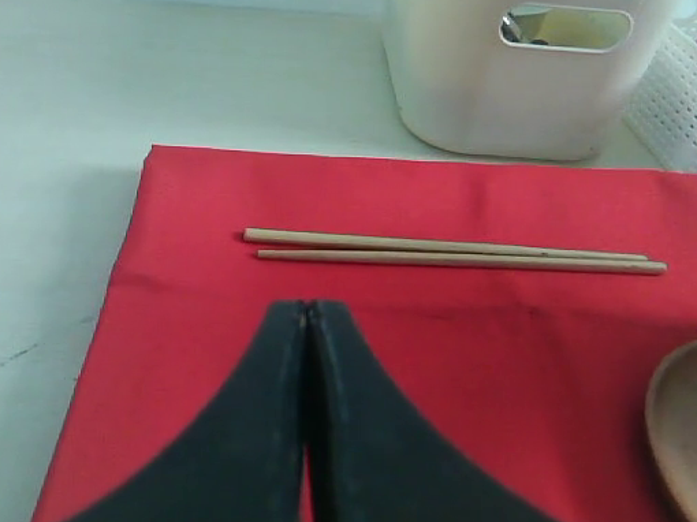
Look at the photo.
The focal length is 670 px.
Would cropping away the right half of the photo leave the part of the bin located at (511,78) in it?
no
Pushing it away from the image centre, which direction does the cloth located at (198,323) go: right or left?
left
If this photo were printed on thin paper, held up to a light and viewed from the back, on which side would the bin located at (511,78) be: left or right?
left
